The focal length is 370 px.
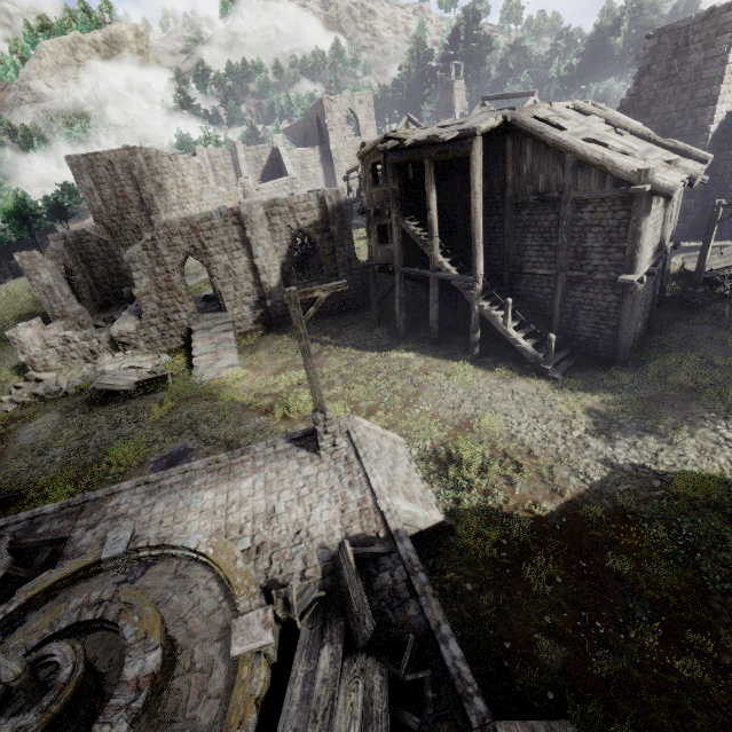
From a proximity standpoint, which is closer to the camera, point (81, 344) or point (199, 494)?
point (199, 494)

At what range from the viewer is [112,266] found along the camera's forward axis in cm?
2932

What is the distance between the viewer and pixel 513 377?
602 inches

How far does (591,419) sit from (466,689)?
980 centimetres

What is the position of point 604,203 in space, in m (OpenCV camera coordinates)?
(8.51, -5.82, 13.10)

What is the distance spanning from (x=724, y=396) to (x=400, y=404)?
34.3 feet

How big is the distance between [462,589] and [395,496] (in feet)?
8.07

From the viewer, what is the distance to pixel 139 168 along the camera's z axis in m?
34.8

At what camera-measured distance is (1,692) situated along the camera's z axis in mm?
5086

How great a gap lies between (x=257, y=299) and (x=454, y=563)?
64.6 feet

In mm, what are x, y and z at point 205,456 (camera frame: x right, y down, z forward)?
(-6077, 3422, 13879)

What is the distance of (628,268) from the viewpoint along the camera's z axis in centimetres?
1309

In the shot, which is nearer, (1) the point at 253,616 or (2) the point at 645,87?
(1) the point at 253,616

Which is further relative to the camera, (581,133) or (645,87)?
(645,87)

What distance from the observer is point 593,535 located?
29.2 feet

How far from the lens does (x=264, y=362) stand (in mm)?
21130

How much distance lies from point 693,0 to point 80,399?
4065 inches

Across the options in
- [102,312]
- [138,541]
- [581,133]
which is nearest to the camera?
[138,541]

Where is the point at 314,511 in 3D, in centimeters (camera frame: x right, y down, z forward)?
(-125, 352, 890)

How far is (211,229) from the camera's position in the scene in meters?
21.3

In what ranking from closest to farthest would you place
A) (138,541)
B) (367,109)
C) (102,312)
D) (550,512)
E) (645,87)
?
1. (138,541)
2. (550,512)
3. (645,87)
4. (102,312)
5. (367,109)

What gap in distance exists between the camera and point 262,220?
2153 cm

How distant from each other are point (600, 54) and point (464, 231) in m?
61.7
